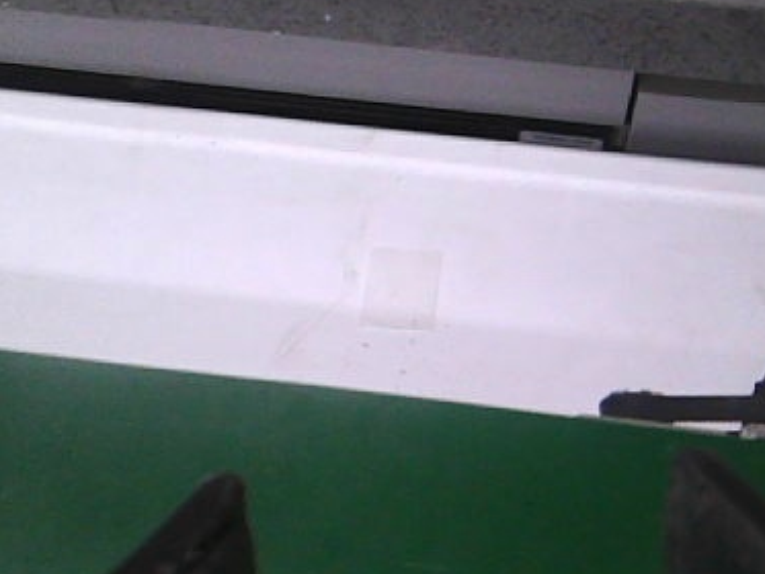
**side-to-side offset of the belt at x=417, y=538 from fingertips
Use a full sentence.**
The side-to-side move that centers the gripper on the belt at x=417, y=538 is 1.3 centimetres to the left.

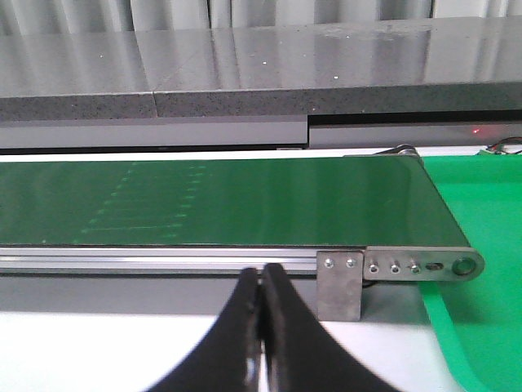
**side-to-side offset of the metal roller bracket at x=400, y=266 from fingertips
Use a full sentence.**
The side-to-side move that centers the gripper on the metal roller bracket at x=400, y=266 is 9.6 centimetres to the right.

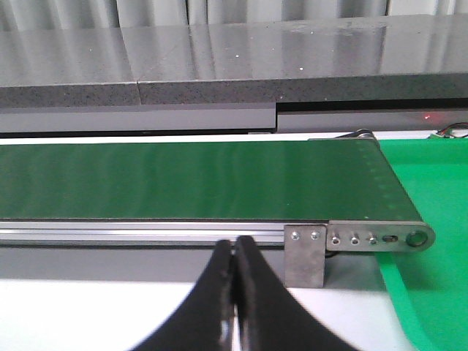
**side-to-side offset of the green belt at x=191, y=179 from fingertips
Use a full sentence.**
The side-to-side move that centers the gripper on the green belt at x=191, y=179 is 4.5 centimetres to the left.

